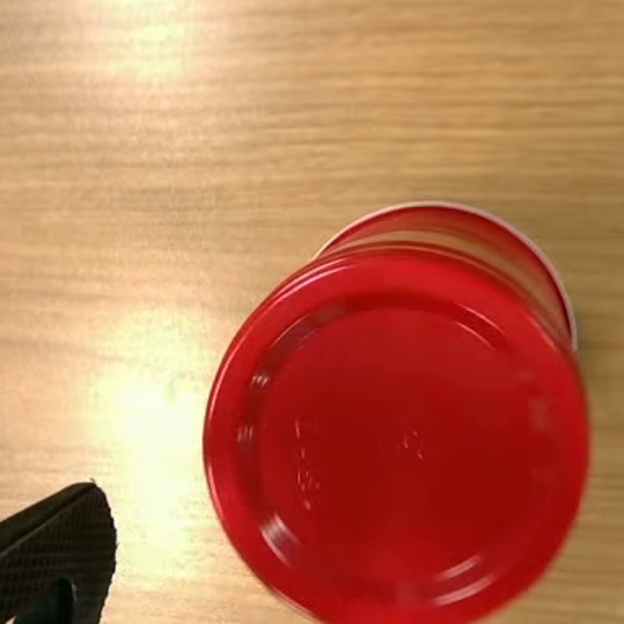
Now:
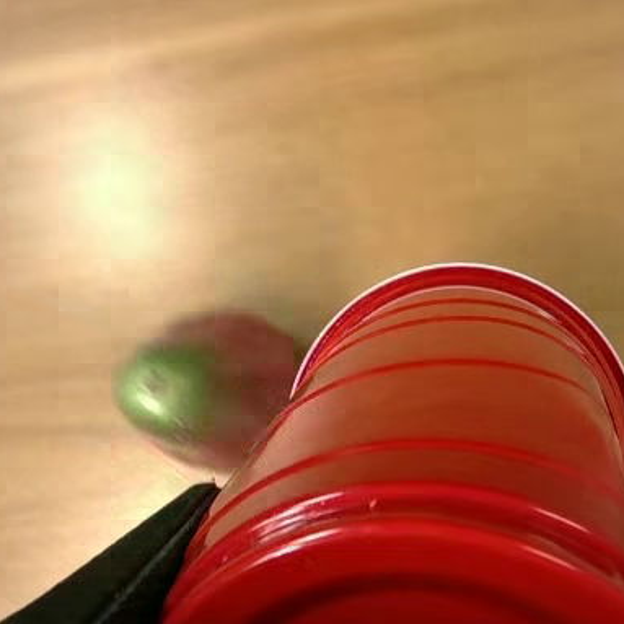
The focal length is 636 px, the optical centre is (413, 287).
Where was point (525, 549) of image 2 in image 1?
moved
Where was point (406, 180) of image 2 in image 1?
out of view
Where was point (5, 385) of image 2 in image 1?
[99, 288]
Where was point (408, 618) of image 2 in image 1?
moved
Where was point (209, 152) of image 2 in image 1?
[402, 23]
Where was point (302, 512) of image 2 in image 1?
moved
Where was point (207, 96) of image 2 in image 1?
out of view
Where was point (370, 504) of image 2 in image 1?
moved
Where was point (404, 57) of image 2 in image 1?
out of view
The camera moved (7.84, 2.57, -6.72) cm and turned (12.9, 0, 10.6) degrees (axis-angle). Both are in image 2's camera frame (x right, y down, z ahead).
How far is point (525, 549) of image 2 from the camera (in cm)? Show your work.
Same point in image 1: it moved, so can't triangulate
Depth ≈ 5.7 cm
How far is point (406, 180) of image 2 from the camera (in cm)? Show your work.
Same point in image 1: out of view, so can't triangulate
Depth ≈ 28.0 cm
